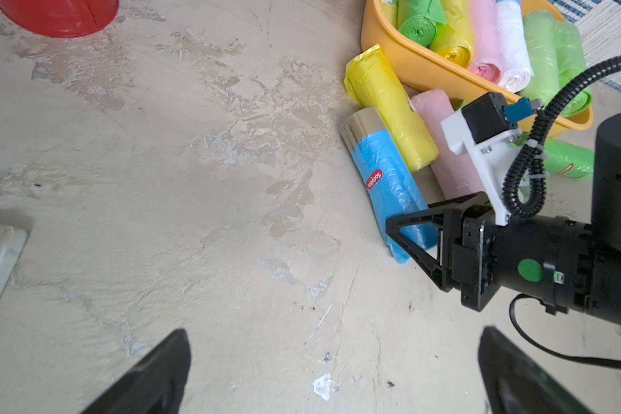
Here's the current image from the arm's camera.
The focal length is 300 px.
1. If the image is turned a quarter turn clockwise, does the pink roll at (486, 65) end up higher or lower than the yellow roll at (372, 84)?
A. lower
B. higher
A. lower
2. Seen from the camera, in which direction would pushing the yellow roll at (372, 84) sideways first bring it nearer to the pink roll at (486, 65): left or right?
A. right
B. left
A. right
